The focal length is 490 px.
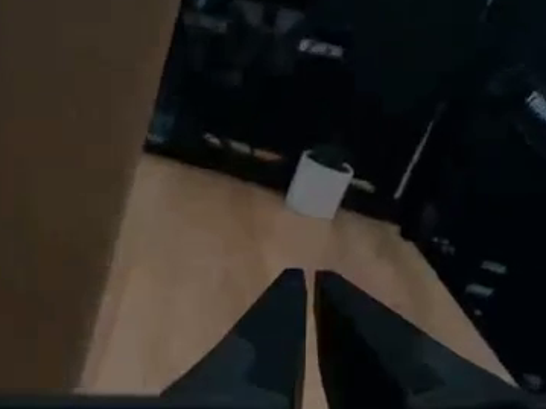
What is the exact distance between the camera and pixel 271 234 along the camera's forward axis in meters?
0.57

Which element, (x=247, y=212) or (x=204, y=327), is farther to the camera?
(x=247, y=212)

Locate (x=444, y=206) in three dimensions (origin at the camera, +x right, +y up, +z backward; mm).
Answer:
(262, -2, -760)

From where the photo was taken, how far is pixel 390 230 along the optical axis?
72.0cm

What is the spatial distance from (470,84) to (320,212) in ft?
0.95

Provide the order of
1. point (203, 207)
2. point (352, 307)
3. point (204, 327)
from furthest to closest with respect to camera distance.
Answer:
point (203, 207) > point (204, 327) > point (352, 307)

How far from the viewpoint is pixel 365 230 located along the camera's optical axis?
68.9 cm

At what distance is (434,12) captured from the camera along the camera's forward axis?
2.234 ft

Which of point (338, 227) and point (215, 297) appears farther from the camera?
point (338, 227)

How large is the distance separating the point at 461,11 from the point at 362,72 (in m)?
0.16

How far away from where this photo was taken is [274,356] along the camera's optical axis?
0.07 metres

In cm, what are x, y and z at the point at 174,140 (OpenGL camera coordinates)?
(-14.2, 9.1, -70.2)

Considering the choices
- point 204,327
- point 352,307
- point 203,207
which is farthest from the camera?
point 203,207

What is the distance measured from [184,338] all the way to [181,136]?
399 millimetres

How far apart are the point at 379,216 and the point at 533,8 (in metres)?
0.36

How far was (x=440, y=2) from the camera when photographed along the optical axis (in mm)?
677

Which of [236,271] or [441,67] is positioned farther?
[441,67]

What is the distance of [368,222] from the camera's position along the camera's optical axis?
718 mm

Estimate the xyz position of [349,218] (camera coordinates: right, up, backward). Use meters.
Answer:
(0.109, -0.020, -0.712)

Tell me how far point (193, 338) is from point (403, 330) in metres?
0.31

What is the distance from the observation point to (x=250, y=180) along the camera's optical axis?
72.2 cm

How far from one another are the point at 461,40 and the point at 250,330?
2.365 ft

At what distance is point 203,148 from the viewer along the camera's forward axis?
0.71m
